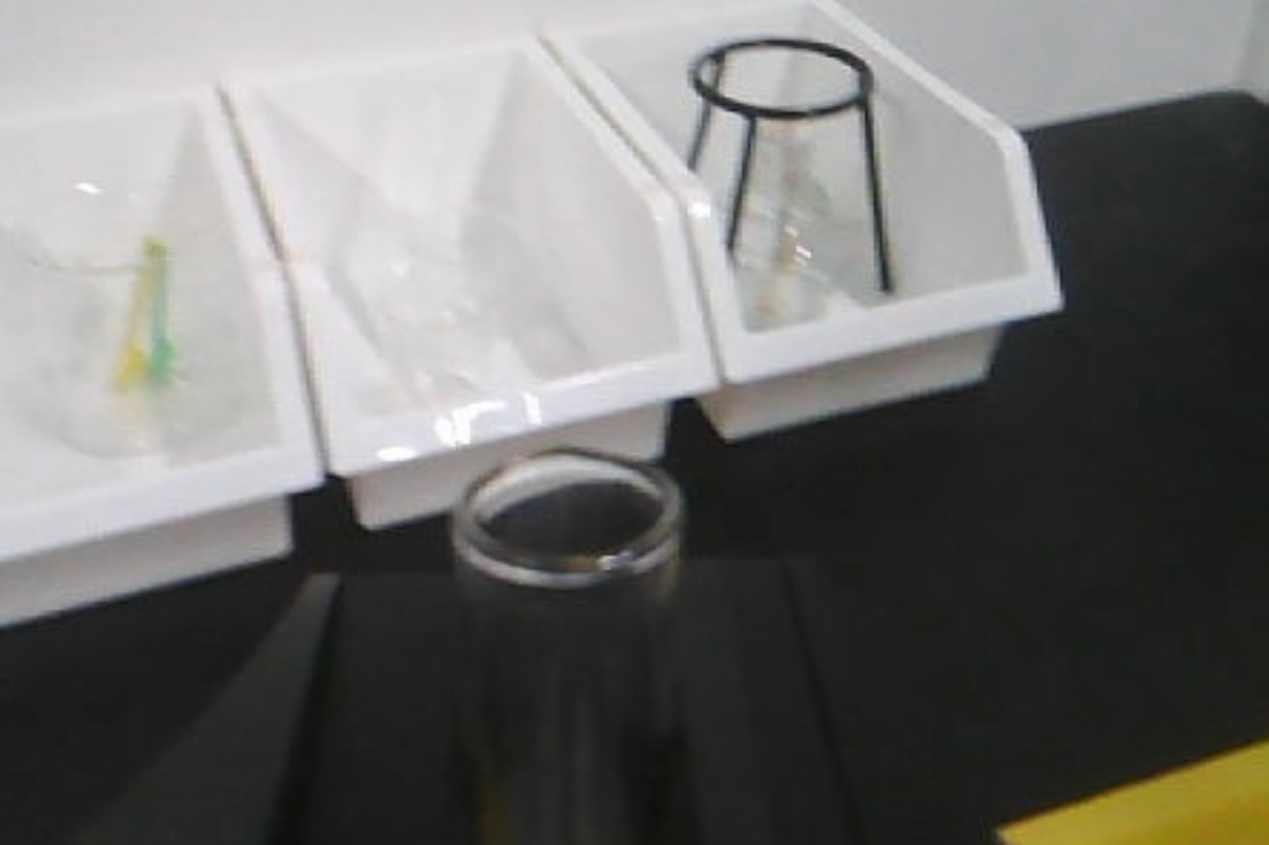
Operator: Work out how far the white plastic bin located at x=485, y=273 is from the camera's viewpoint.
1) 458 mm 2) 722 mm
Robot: 2
